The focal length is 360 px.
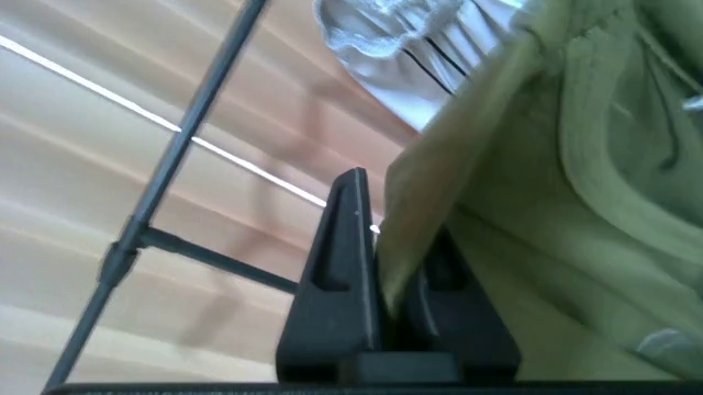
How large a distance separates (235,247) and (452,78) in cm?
54.2

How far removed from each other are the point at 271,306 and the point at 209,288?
159mm

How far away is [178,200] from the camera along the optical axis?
70.7 cm

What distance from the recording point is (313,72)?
0.727 metres

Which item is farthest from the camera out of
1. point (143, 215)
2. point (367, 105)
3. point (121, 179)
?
point (367, 105)

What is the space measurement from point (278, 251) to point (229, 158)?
256mm

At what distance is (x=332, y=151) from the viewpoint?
0.829 meters

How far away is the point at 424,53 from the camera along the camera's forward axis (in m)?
0.480

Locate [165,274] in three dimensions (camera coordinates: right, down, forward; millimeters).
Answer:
(-380, 161, 735)

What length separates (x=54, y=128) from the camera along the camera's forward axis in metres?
0.578

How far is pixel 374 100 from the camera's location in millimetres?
805

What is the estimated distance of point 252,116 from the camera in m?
0.723

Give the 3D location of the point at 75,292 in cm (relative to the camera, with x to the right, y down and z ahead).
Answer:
(-48.5, 16.9, 62.5)

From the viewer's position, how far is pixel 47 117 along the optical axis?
0.566 m

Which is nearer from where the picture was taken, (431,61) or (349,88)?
(431,61)

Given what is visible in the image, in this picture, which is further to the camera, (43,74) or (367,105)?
(367,105)

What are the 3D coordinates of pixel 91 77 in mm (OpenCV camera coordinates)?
(-405, -189, 557)

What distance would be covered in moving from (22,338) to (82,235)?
229 mm

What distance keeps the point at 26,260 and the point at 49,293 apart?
66mm

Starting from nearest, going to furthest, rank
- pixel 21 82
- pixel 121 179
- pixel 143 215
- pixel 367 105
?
pixel 143 215 < pixel 21 82 < pixel 121 179 < pixel 367 105

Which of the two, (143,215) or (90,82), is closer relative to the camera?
(143,215)

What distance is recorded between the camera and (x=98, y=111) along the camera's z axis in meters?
0.579

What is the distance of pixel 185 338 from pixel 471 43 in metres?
0.754
